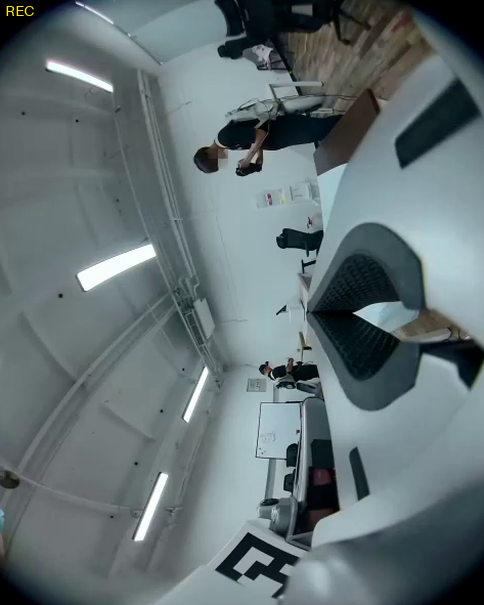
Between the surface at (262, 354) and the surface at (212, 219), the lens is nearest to the surface at (212, 219).
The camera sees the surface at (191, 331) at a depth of 305 centimetres.
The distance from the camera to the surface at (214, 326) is 377 centimetres.
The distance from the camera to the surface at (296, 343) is 388 centimetres.
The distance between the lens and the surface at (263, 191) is 228 centimetres.
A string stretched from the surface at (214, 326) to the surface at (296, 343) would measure 217 centimetres.
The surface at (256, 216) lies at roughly 266 centimetres from the camera.
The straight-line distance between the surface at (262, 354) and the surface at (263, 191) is 388 centimetres.
